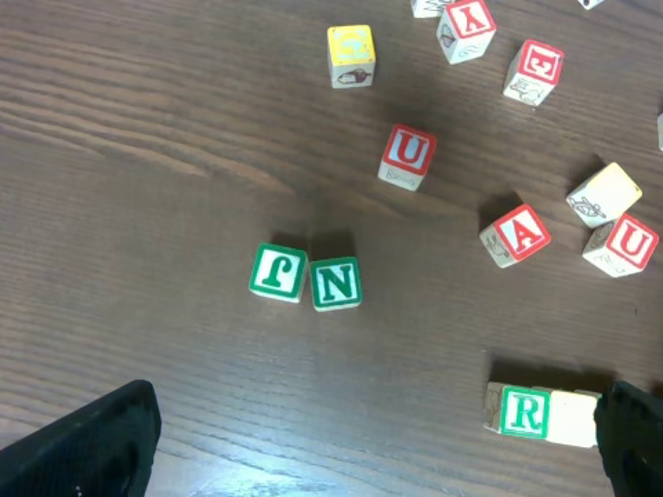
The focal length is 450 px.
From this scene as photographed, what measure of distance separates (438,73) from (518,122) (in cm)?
7.1

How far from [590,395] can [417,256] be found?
144mm

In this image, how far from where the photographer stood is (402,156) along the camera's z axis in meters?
0.29

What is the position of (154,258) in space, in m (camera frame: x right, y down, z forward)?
(-0.117, 0.007, 0.309)

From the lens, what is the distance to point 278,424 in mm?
288

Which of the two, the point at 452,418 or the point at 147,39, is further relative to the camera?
the point at 147,39

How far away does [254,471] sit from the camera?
28.3 cm

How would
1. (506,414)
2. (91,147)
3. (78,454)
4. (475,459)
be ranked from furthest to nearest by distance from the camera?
(91,147) > (475,459) > (506,414) > (78,454)

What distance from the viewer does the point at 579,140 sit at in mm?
326

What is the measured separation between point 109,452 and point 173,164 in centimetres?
26.3

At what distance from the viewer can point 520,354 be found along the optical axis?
295 millimetres

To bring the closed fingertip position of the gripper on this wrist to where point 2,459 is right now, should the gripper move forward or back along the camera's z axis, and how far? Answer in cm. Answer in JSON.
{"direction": "back", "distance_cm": 2.5}

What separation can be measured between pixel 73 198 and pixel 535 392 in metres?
0.33

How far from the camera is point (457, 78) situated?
337 mm

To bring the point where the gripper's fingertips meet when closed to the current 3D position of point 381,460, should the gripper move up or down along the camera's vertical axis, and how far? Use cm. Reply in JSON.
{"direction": "down", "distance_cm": 10.1}

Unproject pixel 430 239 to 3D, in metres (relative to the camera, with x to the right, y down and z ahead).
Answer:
(0.070, -0.006, 0.311)

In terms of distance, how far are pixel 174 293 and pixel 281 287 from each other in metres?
0.08

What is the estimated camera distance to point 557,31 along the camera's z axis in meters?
0.35

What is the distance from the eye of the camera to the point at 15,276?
12.10 inches

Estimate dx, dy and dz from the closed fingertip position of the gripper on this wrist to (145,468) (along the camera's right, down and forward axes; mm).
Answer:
(-47, 13, 3)

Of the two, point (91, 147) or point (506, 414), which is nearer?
point (506, 414)

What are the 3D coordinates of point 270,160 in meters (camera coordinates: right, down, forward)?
(-0.042, -0.062, 0.323)

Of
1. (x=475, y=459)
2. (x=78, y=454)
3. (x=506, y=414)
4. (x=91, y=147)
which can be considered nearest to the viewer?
(x=78, y=454)

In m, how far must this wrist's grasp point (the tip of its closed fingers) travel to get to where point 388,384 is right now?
0.21

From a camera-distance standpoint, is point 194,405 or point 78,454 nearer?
point 78,454

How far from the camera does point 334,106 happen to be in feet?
1.09

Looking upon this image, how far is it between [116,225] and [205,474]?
171 mm
